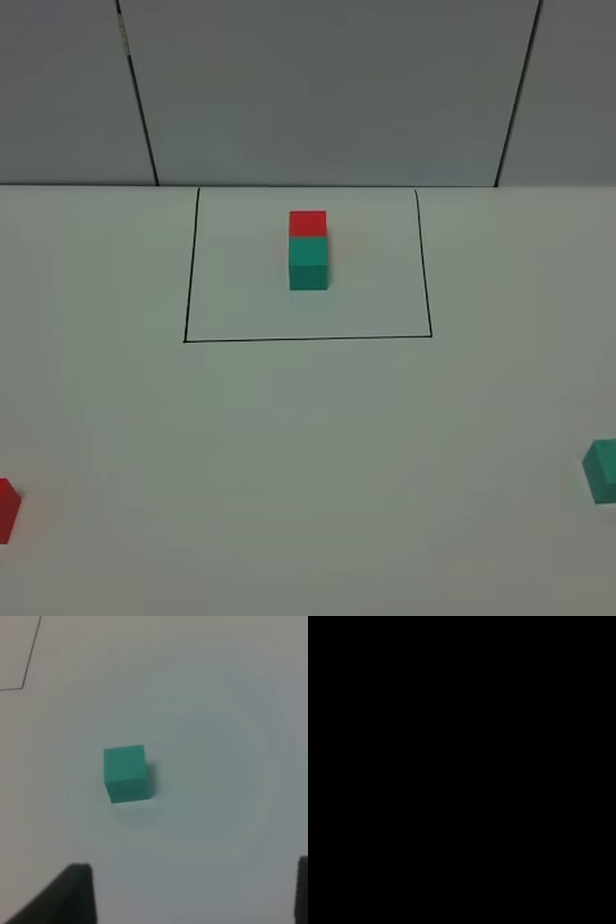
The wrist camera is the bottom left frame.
Are the camera and the loose teal cube at (x=126, y=774) separated by more than 30 inches?
a. Yes b. No
Answer:
b. No
Are the camera and the spot at (x=197, y=875) separated by more than 7 inches?
a. No b. Yes
Answer:
b. Yes
Are the camera and the spot at (x=224, y=869) separated by more than 20 inches?
a. No b. Yes
Answer:
a. No
Are the camera and the spot at (x=165, y=634) separated by more than 28 inches?
a. No b. Yes
Answer:
a. No
Are the camera and the spot at (x=137, y=840) separated by more than 20 inches?
a. No b. Yes
Answer:
a. No
